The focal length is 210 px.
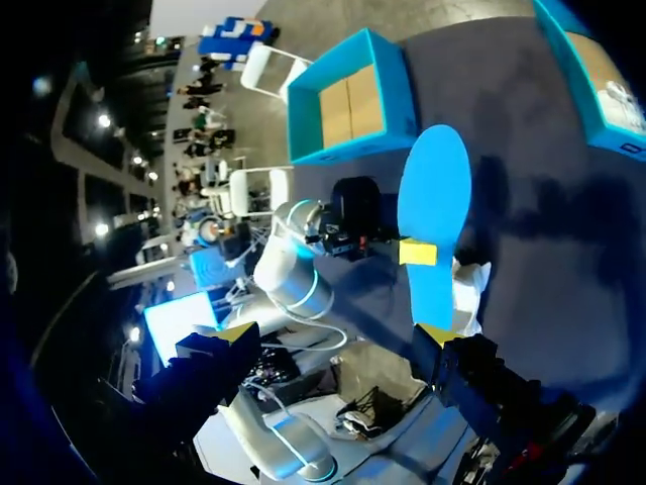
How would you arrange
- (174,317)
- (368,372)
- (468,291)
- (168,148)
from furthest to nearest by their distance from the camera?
(168,148), (368,372), (174,317), (468,291)

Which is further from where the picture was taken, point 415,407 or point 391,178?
point 415,407

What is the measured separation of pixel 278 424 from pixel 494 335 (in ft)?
1.80

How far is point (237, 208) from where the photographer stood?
1.78m

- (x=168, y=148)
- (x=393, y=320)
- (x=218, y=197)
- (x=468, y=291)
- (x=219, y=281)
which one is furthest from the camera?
(x=168, y=148)

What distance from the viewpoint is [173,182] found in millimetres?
4452

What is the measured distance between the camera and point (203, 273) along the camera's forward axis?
268.9 cm

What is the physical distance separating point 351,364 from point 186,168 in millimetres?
5875

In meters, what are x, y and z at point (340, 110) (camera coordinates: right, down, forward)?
(0.011, -0.445, 0.583)

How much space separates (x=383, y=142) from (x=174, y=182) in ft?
21.02

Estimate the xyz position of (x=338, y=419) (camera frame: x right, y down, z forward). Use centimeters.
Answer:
(1.5, 172.4, 163.2)

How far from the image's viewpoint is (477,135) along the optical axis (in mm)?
326

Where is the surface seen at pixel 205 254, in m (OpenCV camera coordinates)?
(-1.910, 0.080, 2.663)

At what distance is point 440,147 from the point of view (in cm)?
18.8

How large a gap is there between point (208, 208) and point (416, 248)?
135.75 inches

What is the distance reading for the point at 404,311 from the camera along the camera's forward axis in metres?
0.59

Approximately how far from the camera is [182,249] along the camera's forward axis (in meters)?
4.80

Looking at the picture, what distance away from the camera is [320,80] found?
0.54 meters

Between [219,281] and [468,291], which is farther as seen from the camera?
[219,281]

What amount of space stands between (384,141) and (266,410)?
3234 mm

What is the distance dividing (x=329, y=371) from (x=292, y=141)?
283.4 centimetres

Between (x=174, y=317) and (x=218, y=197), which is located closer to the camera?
(x=174, y=317)

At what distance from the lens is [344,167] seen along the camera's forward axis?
2.115 ft
